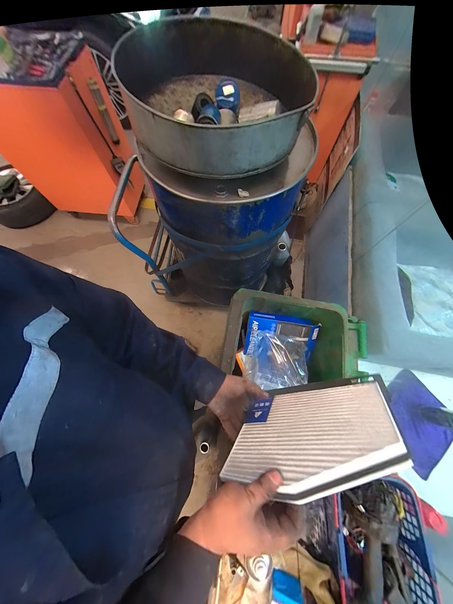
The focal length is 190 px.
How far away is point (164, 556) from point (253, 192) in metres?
0.720

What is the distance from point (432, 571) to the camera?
44.3 centimetres

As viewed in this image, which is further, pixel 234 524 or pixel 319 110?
pixel 319 110

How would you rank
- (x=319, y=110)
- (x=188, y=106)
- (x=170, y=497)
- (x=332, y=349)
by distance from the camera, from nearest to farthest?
(x=170, y=497) < (x=188, y=106) < (x=332, y=349) < (x=319, y=110)

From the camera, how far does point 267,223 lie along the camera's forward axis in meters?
0.634

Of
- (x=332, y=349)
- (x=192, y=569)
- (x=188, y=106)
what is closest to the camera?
(x=192, y=569)

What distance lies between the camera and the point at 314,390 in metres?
0.430

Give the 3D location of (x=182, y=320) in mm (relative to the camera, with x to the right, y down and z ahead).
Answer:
(-341, 139, 1494)

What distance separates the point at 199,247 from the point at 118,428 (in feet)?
2.060

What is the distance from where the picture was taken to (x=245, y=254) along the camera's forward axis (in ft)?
2.478

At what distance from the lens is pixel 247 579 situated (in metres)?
0.504

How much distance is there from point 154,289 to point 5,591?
1.246 metres

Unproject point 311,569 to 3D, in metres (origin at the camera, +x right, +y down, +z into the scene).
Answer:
(0.213, 0.670, 0.484)

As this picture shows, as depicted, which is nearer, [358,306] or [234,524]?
[234,524]

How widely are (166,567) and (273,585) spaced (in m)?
0.453

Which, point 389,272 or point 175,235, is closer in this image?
point 175,235

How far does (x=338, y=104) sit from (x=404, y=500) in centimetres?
186.5

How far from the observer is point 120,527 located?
20.2 cm

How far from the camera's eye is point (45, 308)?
7.86 inches

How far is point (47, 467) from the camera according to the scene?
15.4 centimetres

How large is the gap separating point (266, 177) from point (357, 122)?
105.8 centimetres

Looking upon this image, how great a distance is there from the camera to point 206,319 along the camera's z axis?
4.860ft

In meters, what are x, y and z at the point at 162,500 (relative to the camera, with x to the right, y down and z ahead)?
(-0.086, 0.267, 0.261)
